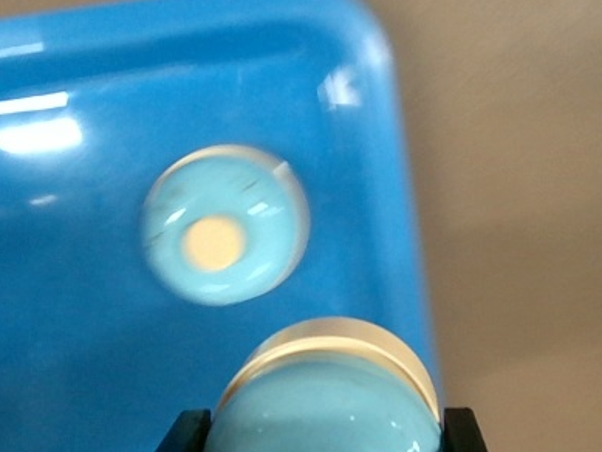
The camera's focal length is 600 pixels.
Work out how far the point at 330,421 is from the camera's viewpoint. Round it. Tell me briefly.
About 13 cm.

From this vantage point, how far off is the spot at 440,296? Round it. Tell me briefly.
26 cm or so.

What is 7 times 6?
42

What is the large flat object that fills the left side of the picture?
A shiny blue tray

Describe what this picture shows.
A shiny blue tray on a brown surface holds a round pale blue object with a cream-coloured centre, while a similar pale blue object with a gold-coloured rim sits between dark gripper fingers at the bottom.

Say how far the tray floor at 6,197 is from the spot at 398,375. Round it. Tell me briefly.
Best guess: 19 cm.

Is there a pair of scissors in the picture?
No

